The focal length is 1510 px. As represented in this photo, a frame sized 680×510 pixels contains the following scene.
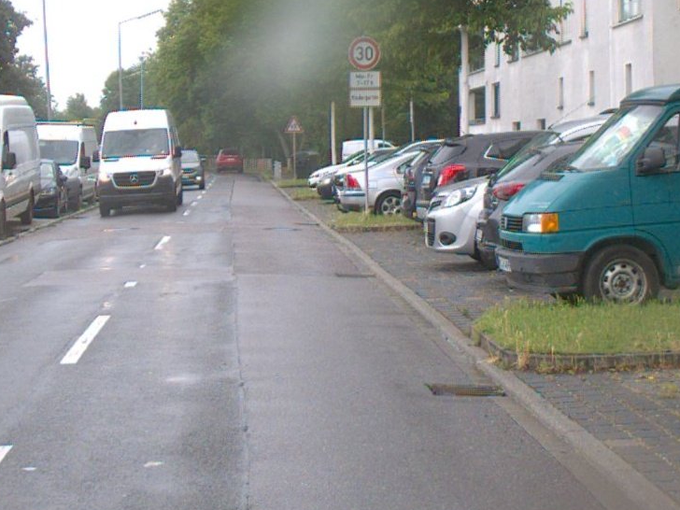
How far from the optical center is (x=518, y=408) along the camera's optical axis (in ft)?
29.4

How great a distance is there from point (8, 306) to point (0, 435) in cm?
668

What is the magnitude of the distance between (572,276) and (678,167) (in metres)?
1.28

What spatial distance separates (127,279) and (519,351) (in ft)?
25.6

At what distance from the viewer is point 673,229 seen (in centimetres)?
1298

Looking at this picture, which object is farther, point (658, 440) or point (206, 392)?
point (206, 392)

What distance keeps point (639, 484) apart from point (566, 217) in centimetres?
615

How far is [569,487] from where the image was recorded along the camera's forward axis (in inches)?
271

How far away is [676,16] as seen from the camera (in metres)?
36.3

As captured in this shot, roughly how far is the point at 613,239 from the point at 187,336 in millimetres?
3783

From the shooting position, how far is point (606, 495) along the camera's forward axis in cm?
670

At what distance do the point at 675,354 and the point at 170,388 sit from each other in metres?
3.46

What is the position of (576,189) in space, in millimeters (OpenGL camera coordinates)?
(2011, 537, -12951)

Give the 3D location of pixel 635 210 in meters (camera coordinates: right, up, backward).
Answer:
(2.51, 0.36, -12.96)

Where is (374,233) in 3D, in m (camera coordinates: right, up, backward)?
(0.57, 0.33, -25.41)

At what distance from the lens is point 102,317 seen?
13.5 m

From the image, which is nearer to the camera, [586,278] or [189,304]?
[586,278]

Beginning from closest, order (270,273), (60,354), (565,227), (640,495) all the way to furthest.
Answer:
(640,495)
(60,354)
(565,227)
(270,273)

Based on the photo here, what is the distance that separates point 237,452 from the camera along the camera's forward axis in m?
7.54

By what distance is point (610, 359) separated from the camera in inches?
409

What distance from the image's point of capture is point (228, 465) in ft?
23.8

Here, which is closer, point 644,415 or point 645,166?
point 644,415

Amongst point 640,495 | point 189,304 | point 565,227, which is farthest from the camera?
point 189,304
